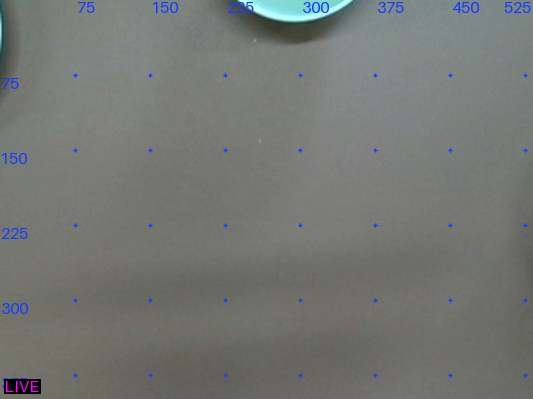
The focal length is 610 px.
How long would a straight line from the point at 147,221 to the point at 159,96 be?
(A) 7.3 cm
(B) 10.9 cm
B
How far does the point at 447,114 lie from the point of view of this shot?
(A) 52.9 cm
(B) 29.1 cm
A
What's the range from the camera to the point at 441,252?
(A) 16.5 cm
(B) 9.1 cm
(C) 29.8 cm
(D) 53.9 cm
D
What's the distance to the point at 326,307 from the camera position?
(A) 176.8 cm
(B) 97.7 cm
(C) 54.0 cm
C
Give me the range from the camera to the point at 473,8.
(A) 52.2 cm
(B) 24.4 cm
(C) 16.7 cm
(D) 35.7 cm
A
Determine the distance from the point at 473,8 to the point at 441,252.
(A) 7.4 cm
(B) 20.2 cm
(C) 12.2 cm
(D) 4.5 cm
B
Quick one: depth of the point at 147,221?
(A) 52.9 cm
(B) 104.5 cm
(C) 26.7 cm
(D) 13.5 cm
A
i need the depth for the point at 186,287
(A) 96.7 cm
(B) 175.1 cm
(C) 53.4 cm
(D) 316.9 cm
C
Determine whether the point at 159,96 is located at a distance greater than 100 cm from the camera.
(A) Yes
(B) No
B
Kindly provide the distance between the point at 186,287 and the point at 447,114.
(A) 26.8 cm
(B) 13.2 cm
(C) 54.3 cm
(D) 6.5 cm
A
